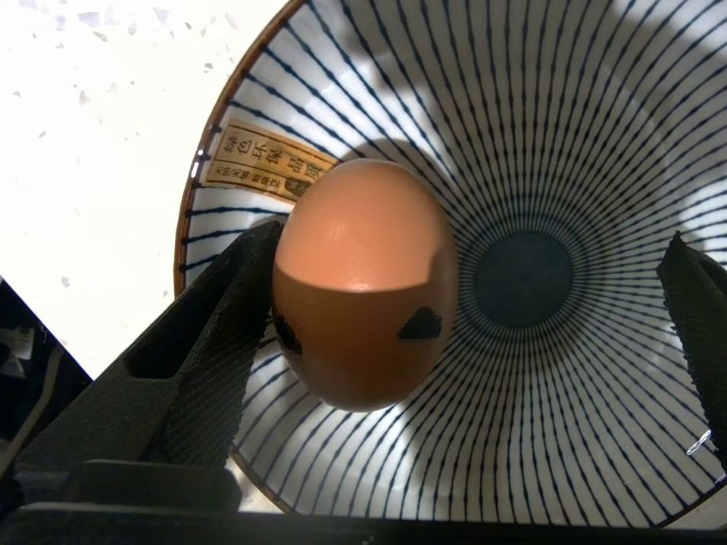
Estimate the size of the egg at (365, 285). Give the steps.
True size ≈ 5.6 cm
Edge pixels: (365, 160), (365, 410)
Apparent size = 410 - 160 = 250 px
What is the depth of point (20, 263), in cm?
13.0
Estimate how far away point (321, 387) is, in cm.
10.7
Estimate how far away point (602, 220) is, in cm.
14.6
